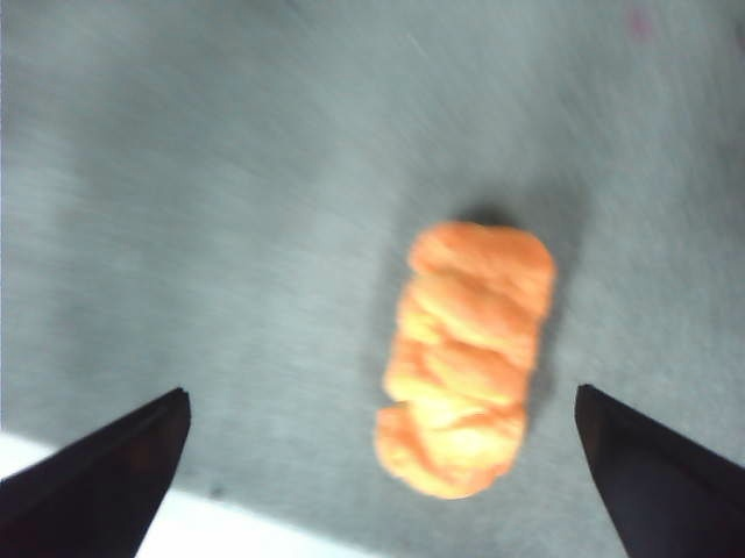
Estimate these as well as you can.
Width across the bread at column 468, row 353, please. [mm] Tell me briefly. Answer: Maybe 59 mm.
What's your best estimate of how long the bread at column 468, row 353 is? [mm] Answer in a sentence. Answer: It comes to about 112 mm.
